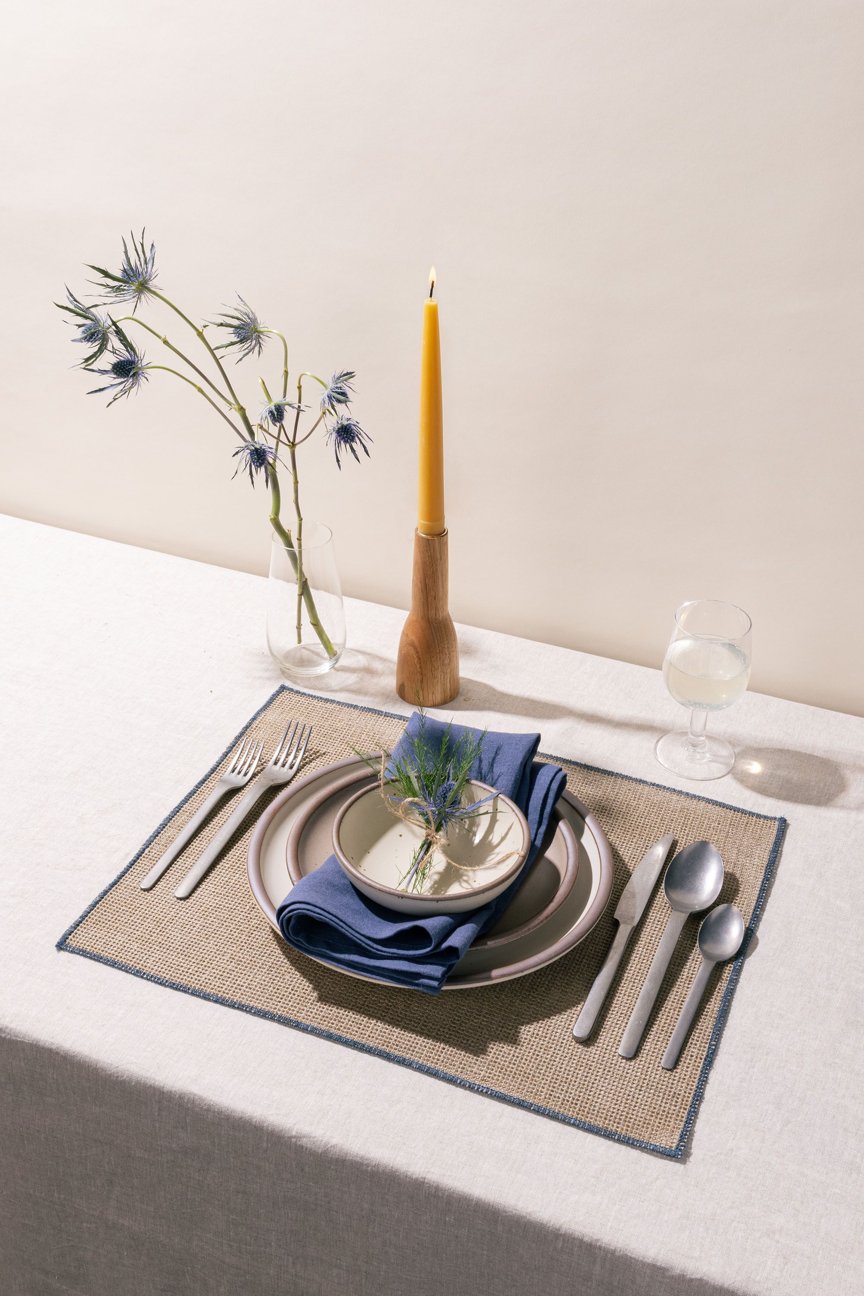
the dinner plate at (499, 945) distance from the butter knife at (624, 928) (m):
0.10
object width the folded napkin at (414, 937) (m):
0.11
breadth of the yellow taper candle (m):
0.02
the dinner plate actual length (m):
0.27
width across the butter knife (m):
0.02
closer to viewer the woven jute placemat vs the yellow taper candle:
woven jute placemat
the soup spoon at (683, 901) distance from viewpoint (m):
1.12
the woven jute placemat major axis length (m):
0.46
